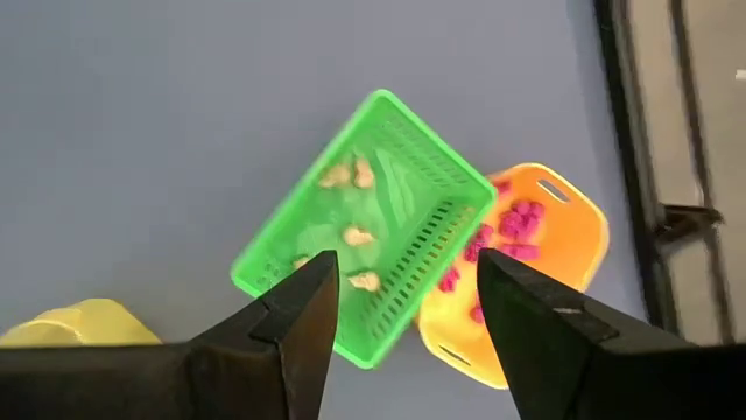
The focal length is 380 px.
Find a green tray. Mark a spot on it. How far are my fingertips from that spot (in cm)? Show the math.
Where the fingertips would meet: at (407, 275), depth ≈ 10.9 cm
Green tray: at (423, 208), depth ≈ 30.9 cm
Ahead = object depth - fingertip depth = 30.9 - 10.9 = 20.0 cm
Right of the fingertips ≈ 3.2 cm
Down from the fingertips ≈ -2.0 cm
Total distance = √(ahead² + right² + down²) = √(20.0² + 3.2² + (-2.0)²) = 20.4 cm
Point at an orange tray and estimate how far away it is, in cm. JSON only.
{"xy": [457, 340], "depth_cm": 31.8}
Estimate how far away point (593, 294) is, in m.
0.360
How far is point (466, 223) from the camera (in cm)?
26.7
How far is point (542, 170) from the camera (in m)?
0.271
